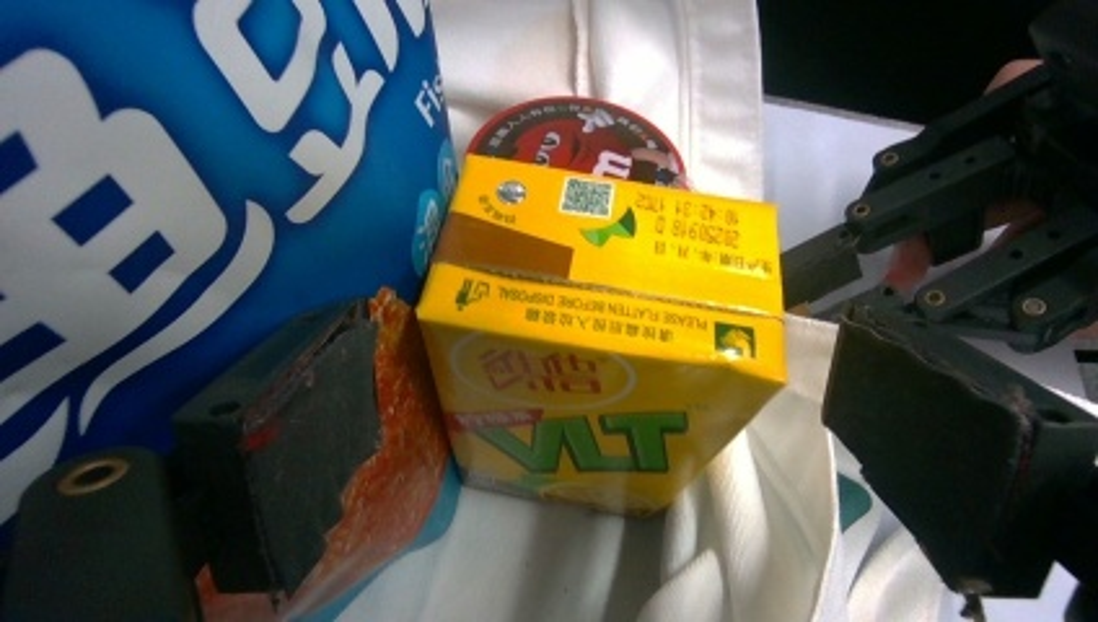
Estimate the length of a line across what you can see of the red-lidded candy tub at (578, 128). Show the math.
Actual span: about 5.6 cm
Edges: (491, 119), (677, 150)
Apparent span = sqrt((677 - 491)^2 + (150 - 119)^2) = 189 px
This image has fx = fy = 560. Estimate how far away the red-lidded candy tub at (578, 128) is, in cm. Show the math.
Depth = focal length * actual span / apparent span = 560 * 5.6 / 189 = 16.6 cm
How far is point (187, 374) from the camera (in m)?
0.061
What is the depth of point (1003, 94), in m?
0.175
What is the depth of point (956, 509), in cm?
7.0
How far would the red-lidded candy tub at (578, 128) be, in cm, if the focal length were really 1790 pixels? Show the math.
Depth = focal length * actual span / apparent span = 1790 * 5.6 / 189 = 53.0 cm
